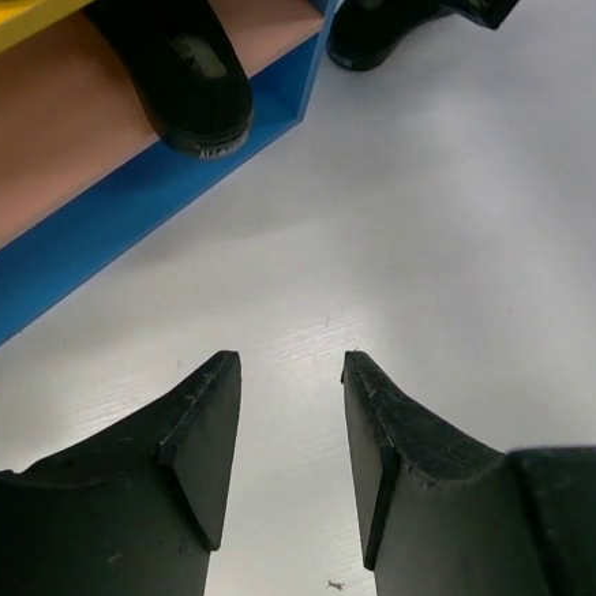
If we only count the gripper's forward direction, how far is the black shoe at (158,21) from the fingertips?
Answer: 23.7 cm.
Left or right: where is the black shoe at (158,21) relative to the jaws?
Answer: Left.
